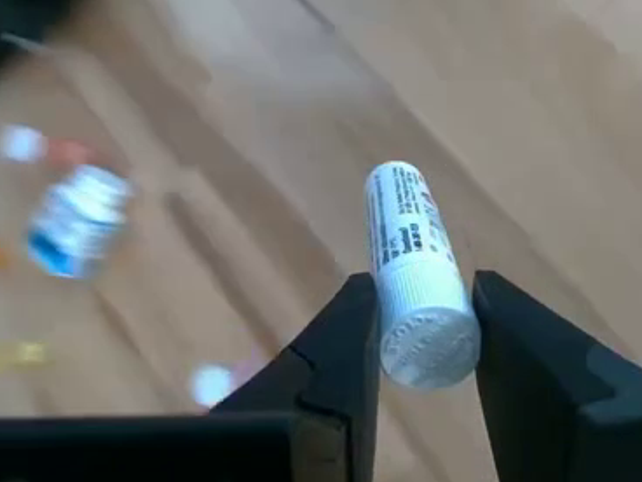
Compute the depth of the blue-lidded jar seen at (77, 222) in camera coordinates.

437 millimetres

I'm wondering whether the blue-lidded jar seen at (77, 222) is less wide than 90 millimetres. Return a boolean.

true

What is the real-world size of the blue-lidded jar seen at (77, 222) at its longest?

90 millimetres

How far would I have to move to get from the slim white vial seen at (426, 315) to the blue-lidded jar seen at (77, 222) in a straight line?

420 millimetres

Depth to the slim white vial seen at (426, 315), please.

91 millimetres

